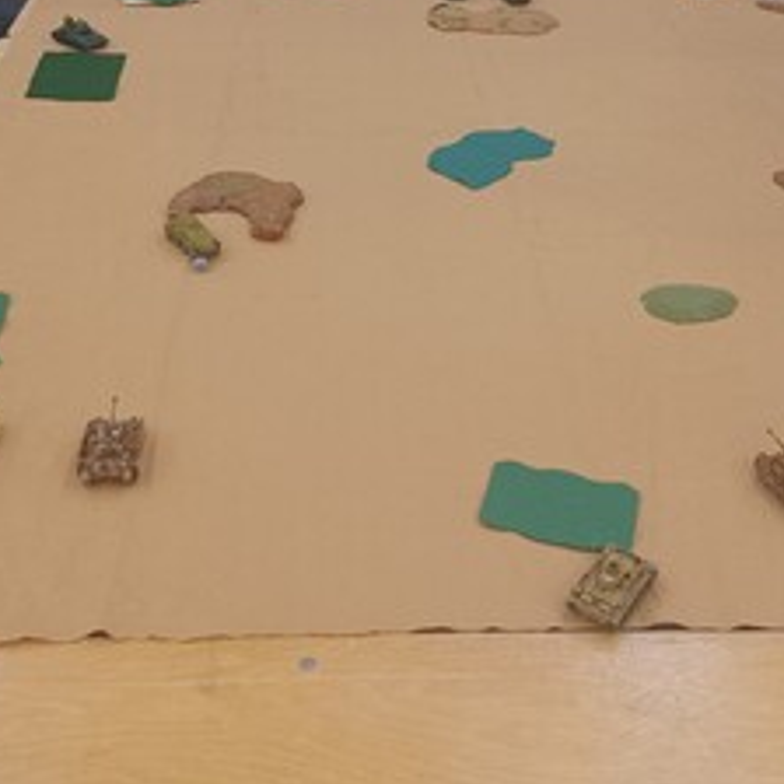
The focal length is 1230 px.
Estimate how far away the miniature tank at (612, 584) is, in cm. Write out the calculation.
Endpoints: (636, 553), (587, 626)
Physical size: about 8.4 cm
Size in pixels = sqrt((636 - 587)^2 + (626 - 553)^2) = 88 px
Distance = focal length * physical size / size in pixels = 1230 * 8.4 / 88 = 117.4 cm
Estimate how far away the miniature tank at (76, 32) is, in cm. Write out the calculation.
Endpoints: (54, 28), (108, 46)
Physical size: about 11.1 cm
Size in pixels = sqrt((108 - 54)^2 + (46 - 28)^2) = 57 px
Distance = focal length * physical size / size in pixels = 1230 * 11.1 / 57 = 239.5 cm
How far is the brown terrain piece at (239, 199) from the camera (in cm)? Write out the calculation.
Endpoints: (174, 194), (293, 224)
Physical size: about 18.0 cm
Size in pixels = sqrt((293 - 174)^2 + (224 - 194)^2) = 123 px
Distance = focal length * physical size / size in pixels = 1230 * 18.0 / 123 = 180.0 cm
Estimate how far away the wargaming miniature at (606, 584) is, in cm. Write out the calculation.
Endpoints: (636, 553), (588, 627)
Physical size: about 8.4 cm
Size in pixels = sqrt((636 - 588)^2 + (627 - 553)^2) = 88 px
Distance = focal length * physical size / size in pixels = 1230 * 8.4 / 88 = 117.4 cm
